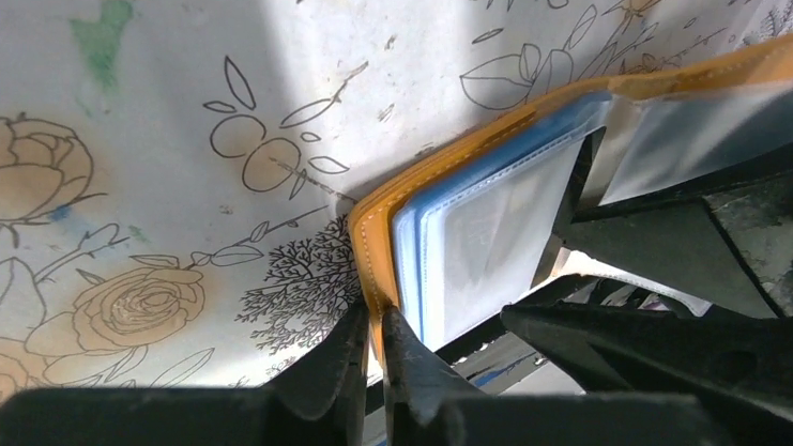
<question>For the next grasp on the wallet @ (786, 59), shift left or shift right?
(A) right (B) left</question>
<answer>A</answer>
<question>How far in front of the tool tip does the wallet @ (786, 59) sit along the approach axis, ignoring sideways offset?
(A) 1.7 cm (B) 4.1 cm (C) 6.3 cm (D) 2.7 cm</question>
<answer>B</answer>
